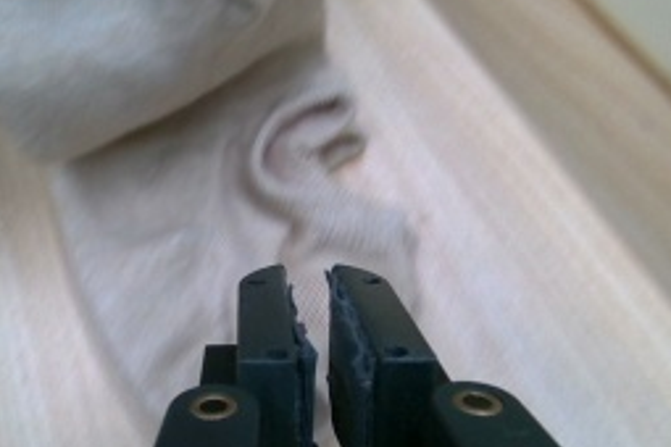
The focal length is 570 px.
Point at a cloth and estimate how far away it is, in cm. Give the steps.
Position in the image: (172, 177)
Endpoints: (57, 194), (339, 79)
Size in the image = √((339 − 57)² + (194 − 79)²) = 305 px
Physical size ≈ 8.7 cm
Depth = focal length × physical size ÷ size in the image = 570 × 8.7 ÷ 305 = 16.3 cm
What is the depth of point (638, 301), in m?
0.140
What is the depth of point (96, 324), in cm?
14.1
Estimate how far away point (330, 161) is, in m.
0.157
